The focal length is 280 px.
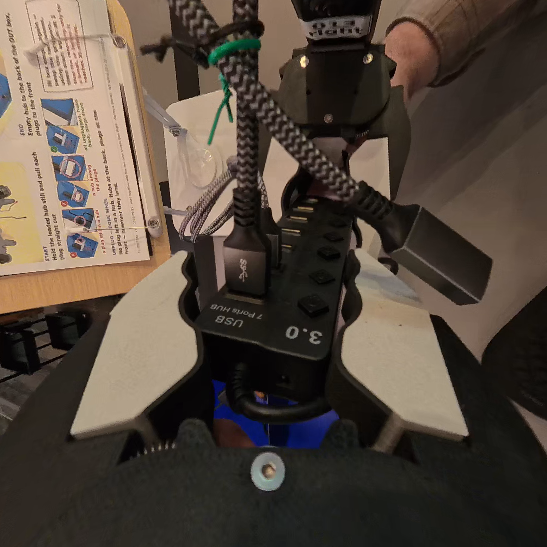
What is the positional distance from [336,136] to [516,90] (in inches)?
10.05

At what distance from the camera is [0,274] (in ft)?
0.98

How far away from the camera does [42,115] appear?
29.9 cm

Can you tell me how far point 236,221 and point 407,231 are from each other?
5.3 centimetres

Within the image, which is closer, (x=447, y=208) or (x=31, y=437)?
(x=31, y=437)

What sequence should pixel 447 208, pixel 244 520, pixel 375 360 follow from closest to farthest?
pixel 244 520
pixel 375 360
pixel 447 208

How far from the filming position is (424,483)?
0.05 metres

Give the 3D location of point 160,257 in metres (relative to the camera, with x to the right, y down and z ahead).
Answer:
(-0.141, -0.020, 0.353)

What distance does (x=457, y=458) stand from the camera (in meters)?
0.05

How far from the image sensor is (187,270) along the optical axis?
111 millimetres

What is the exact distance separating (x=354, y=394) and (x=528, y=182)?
38.1 cm

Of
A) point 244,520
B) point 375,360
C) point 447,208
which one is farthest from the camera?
point 447,208

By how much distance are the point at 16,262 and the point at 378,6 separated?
388 millimetres

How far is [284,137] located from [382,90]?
137 mm

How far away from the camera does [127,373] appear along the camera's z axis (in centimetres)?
6.9

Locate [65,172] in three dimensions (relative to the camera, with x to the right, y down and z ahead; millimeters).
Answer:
(-229, -111, 310)

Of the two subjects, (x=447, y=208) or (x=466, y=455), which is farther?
(x=447, y=208)

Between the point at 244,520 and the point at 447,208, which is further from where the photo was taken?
the point at 447,208

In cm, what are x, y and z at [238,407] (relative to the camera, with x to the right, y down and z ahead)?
(-1.1, 4.2, 8.7)

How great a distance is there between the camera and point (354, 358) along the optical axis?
74 mm

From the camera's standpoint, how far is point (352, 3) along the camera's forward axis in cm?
13.6

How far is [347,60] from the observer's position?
7.24 inches

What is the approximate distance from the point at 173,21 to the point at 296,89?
1.425 feet
